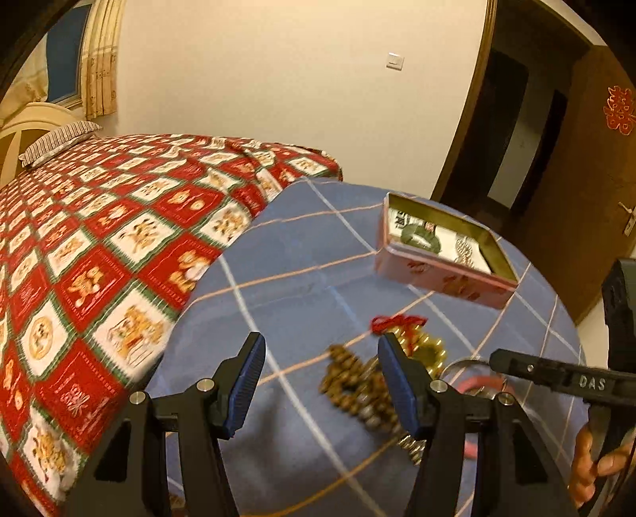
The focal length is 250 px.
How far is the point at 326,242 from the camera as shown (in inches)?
11.73

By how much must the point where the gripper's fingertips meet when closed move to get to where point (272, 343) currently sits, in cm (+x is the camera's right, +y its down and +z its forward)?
(-3.7, 1.9, 5.4)

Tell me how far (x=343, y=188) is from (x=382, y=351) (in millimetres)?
364

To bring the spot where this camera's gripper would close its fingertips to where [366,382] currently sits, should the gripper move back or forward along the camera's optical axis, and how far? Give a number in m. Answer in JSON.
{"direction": "forward", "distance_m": 0.029}

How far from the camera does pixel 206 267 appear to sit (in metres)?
0.253

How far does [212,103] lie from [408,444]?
6.411ft

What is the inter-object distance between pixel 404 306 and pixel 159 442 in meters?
0.242

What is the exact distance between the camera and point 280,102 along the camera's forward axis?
1.240 meters

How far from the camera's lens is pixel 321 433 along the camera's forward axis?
138 mm

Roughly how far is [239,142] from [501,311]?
2.336 feet

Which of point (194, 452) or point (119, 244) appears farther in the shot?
point (119, 244)

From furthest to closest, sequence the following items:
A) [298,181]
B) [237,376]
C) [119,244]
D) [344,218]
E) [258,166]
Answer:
[258,166] → [298,181] → [344,218] → [119,244] → [237,376]

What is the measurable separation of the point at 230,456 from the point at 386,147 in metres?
1.510

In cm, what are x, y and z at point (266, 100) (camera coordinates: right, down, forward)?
(-34.5, -110.5, 124.5)

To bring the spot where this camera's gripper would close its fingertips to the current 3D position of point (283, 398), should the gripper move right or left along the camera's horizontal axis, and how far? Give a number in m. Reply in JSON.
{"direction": "left", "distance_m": 0.025}

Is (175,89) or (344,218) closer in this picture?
(344,218)

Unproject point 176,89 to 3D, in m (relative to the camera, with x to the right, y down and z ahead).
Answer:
(-1.122, -1.440, 1.241)

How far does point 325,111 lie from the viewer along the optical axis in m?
1.223

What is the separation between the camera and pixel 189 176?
37.0 cm

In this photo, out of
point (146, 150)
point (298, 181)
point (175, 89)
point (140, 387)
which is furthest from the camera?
point (175, 89)

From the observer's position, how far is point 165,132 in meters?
1.520

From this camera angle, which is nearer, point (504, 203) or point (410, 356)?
point (410, 356)

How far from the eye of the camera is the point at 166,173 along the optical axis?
1.252ft

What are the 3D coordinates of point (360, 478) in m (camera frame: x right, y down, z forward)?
(0.026, 0.133, 0.117)

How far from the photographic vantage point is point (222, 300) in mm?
200

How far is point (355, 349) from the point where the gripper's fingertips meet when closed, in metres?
0.083

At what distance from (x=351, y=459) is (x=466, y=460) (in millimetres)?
102
